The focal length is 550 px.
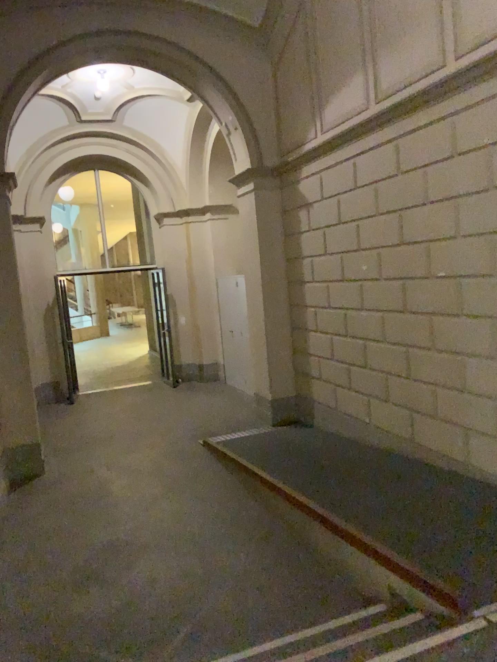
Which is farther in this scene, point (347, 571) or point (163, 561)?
point (163, 561)

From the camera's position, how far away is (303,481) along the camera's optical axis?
14.8 feet

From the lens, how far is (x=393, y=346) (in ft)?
16.0

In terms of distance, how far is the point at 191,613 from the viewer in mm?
3170

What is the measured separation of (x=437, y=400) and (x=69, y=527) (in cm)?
307

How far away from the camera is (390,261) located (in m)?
4.72

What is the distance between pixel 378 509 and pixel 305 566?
0.60 metres

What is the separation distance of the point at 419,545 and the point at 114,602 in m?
1.84

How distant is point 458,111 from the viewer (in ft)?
12.3

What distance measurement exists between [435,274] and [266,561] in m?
2.40

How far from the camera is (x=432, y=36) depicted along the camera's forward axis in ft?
12.9

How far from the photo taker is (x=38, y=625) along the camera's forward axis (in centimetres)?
319

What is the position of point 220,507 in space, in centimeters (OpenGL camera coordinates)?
(-24, -147, -454)

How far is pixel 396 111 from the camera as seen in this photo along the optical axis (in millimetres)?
4375

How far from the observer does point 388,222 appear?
4.68 meters

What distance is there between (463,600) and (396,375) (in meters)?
2.60

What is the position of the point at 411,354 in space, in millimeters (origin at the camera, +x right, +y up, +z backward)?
(1355, -211, -4605)

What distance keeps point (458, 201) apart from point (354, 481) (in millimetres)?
2204

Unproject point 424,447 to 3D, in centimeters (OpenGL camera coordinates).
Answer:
(145, -98, -455)
